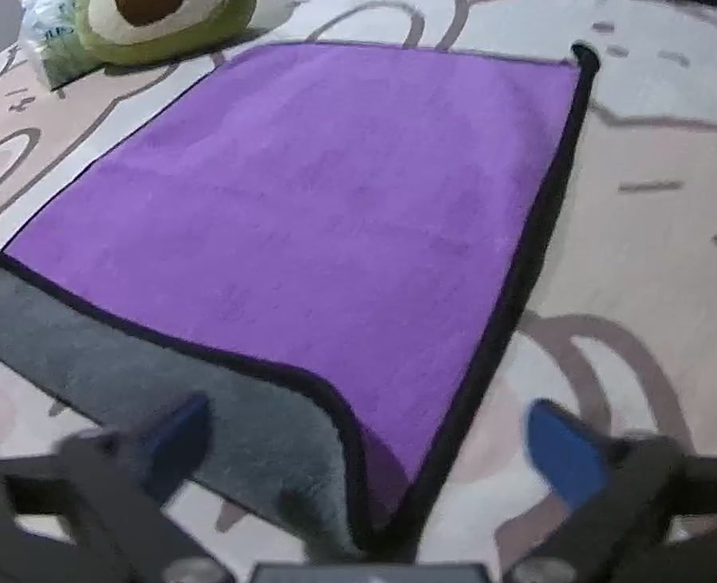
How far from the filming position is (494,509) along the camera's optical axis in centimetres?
17.7

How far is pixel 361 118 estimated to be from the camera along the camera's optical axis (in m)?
0.346

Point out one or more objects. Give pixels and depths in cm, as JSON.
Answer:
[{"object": "grey underside", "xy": [148, 357], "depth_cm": 22.8}]

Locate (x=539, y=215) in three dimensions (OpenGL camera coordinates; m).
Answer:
(0.081, 0.034, -0.256)

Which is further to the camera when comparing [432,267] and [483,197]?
[483,197]

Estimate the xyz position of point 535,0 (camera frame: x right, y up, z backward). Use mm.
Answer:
(155, 254, -458)

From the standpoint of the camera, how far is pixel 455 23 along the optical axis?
0.441 metres

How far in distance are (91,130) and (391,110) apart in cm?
24.4

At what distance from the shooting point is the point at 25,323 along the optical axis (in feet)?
0.833

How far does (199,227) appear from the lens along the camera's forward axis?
29.8 cm

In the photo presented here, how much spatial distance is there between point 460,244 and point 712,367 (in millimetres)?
120

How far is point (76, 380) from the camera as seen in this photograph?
0.733 ft

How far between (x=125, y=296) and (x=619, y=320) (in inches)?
8.75

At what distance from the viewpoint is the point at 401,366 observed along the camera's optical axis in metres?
0.219

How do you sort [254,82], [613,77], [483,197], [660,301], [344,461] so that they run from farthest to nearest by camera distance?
[254,82], [613,77], [483,197], [660,301], [344,461]

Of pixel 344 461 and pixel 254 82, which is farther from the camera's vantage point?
pixel 254 82

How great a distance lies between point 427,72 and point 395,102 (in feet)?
0.139

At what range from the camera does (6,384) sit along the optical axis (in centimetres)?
24.8
